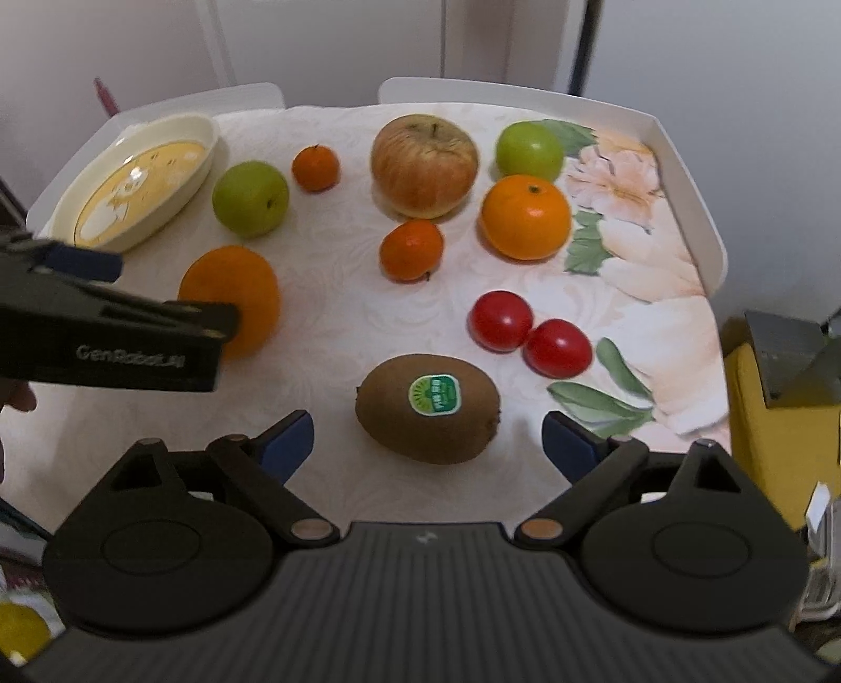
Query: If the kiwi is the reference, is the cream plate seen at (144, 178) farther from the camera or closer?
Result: farther
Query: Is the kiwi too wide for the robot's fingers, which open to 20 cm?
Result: Nope.
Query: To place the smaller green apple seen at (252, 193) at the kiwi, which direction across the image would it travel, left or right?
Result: right
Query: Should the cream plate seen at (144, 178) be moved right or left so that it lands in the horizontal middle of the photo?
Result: right
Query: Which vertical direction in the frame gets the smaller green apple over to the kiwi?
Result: down
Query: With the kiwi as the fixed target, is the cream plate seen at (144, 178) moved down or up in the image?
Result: down
